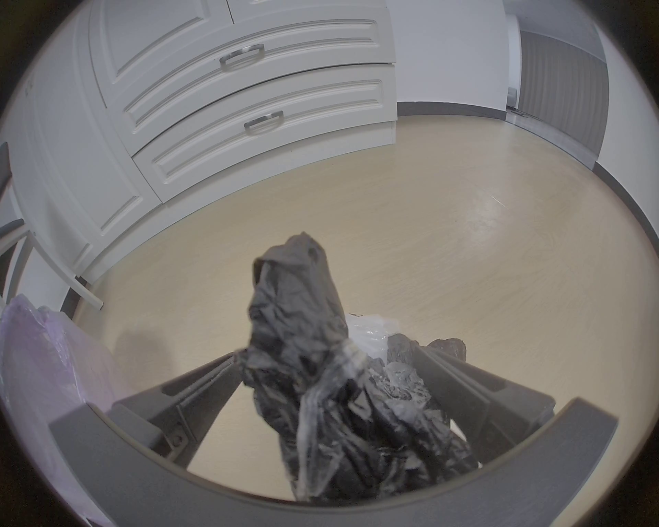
The picture puts the spot at pixel (239, 211) at a depth of forty-one centimetres.
The 3D distance between the spot at pixel (197, 246) and the spot at pixel (239, 211) comes to thirteen centimetres.
The spot at pixel (490, 217) has a depth from the camera of twenty-five centimetres.
The spot at pixel (380, 129) appears at a camera distance of forty-eight centimetres.
Seen from the camera, the spot at pixel (427, 302) lies at a depth of nineteen centimetres.
For the spot at pixel (190, 315) versus the spot at pixel (197, 246), closer to the camera is the spot at pixel (190, 315).
The distance between the lens and the spot at pixel (241, 328) is twenty-one centimetres.
As the crow flies, the spot at pixel (427, 302) to the spot at pixel (241, 328) is twenty-three centimetres.
